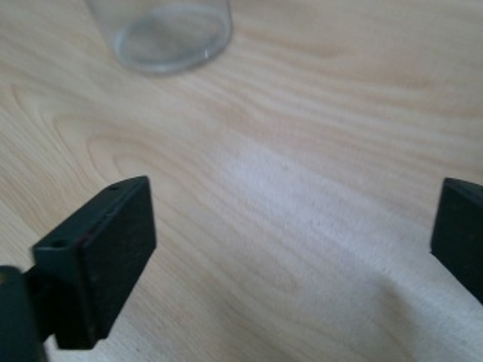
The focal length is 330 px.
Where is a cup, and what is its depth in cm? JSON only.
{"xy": [165, 33], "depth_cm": 17.1}
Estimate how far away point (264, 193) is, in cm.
13.9
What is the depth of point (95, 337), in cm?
6.4
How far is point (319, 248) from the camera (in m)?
0.12
